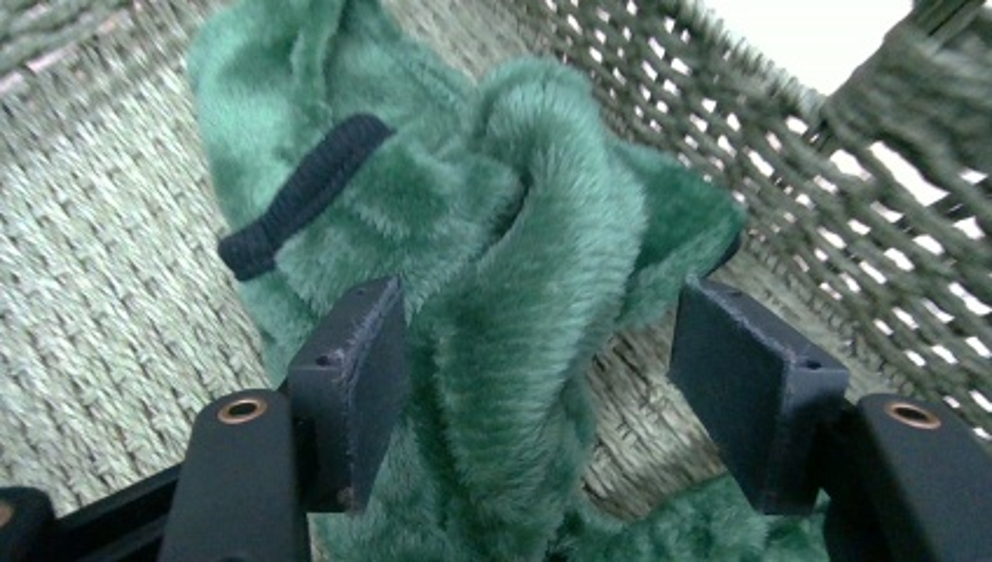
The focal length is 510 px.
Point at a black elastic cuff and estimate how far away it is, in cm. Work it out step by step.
Position in the image: (328, 167)
Edges: (288, 179), (322, 212)
Size in the image = sqrt((322 - 288)**2 + (212 - 179)**2) = 47 px
True size ~ 1.3 cm
Distance = focal length * true size / size in the image = 510 * 1.3 / 47 = 14.1 cm
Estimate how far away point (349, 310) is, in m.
0.09
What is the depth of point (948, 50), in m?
0.09
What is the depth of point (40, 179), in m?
0.20
